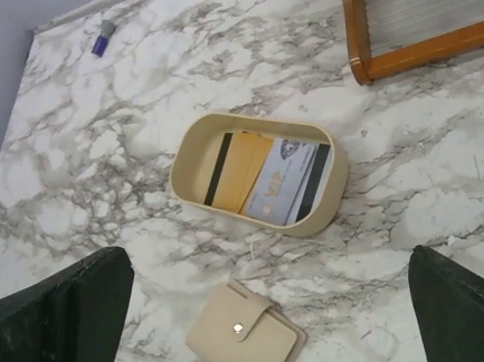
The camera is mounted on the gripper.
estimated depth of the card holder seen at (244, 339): 45 centimeters
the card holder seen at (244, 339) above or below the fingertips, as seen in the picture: below
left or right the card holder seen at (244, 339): left
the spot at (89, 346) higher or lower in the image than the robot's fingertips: lower
